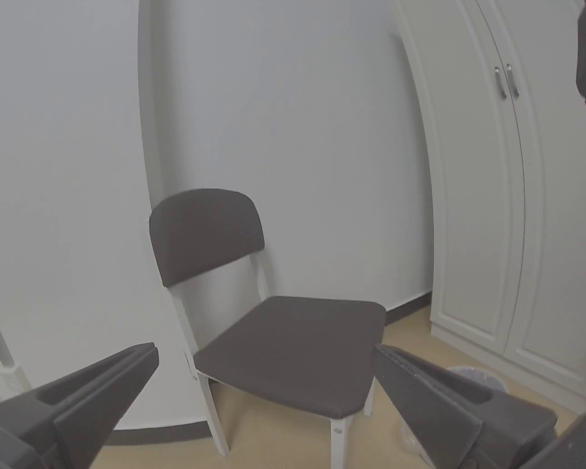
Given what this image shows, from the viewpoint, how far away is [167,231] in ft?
1.468

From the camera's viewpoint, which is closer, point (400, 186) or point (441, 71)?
point (441, 71)

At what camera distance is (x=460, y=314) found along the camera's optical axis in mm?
888

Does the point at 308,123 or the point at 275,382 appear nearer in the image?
the point at 275,382

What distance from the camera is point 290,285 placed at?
3.213 feet

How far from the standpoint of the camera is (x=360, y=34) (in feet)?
3.195

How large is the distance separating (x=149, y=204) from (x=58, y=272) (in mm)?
323

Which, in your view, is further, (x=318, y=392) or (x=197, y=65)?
(x=197, y=65)

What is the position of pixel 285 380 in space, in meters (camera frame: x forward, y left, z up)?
(0.382, 0.008, -0.261)

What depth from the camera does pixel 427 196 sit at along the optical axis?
4.004 feet

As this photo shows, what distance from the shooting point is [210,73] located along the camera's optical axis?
0.754 meters

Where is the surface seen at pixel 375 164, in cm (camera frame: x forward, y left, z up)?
(106.4, -39.1, 32.6)

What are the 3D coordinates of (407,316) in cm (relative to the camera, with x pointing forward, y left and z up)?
(127.0, -67.0, -47.2)

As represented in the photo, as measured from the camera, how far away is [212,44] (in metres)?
0.738

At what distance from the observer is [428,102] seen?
0.843 metres

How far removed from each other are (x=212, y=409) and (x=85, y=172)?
693 mm

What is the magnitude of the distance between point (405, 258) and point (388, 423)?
803 millimetres

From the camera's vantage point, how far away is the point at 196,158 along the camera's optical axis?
781 millimetres

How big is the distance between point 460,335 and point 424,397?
1.173m

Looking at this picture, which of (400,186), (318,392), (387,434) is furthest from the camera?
(400,186)

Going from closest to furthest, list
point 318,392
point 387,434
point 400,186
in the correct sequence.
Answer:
point 318,392 < point 387,434 < point 400,186

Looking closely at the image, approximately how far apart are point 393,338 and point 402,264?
1.256 feet

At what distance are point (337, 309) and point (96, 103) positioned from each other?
833 mm
